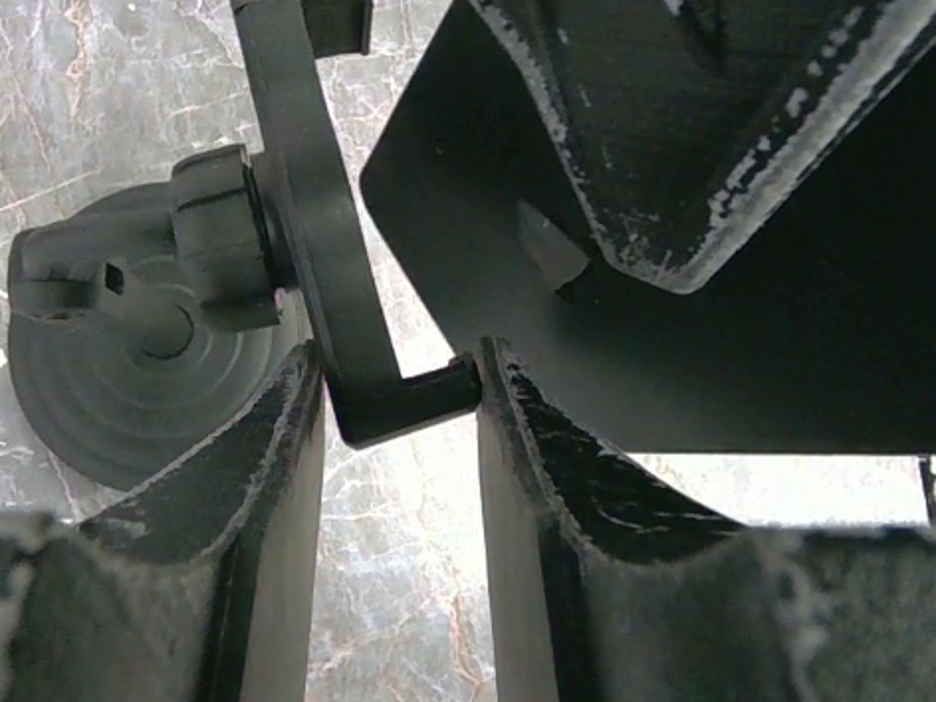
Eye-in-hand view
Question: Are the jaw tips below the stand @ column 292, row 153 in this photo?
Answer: yes

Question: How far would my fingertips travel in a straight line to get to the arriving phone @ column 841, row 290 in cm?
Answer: 8.2 centimeters

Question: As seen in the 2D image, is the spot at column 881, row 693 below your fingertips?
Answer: yes

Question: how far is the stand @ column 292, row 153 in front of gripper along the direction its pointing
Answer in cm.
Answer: 1.4 centimeters

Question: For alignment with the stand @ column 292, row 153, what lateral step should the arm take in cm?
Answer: 1.8 centimeters to the left

